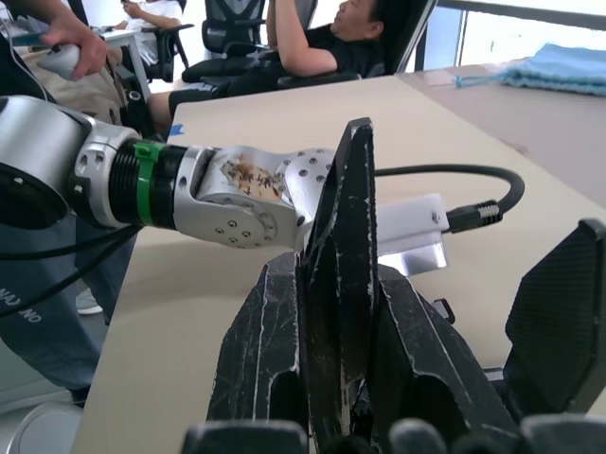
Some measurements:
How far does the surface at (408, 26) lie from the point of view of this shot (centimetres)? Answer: about 108.6 centimetres
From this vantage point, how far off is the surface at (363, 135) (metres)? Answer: about 0.072 metres
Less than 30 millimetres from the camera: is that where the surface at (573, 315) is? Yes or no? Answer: no
